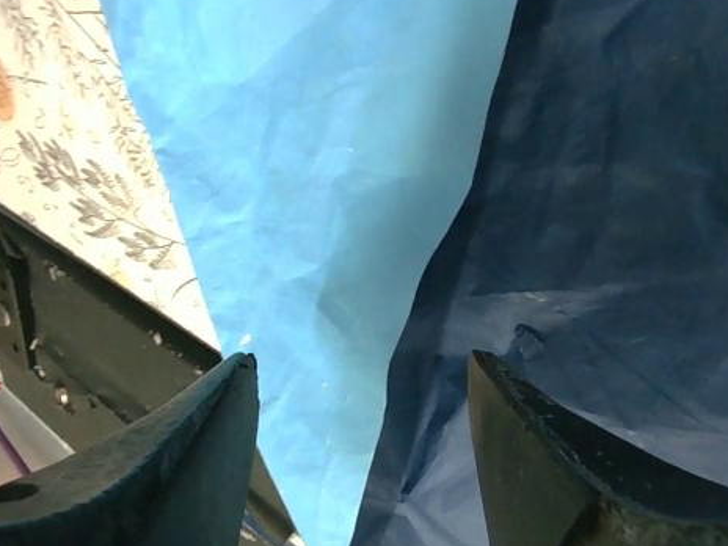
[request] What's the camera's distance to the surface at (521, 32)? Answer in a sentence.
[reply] The photo places the surface at (521, 32) at a depth of 138 mm.
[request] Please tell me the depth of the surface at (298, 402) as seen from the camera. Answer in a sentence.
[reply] The distance from the camera to the surface at (298, 402) is 180 mm.
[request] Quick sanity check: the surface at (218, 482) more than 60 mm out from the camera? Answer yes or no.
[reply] Yes.
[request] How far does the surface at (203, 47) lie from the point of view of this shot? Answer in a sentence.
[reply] From the viewpoint of this photo, the surface at (203, 47) is 178 mm away.
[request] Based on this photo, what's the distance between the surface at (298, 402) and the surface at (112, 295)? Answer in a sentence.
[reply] The surface at (298, 402) and the surface at (112, 295) sit about 148 mm from each other.
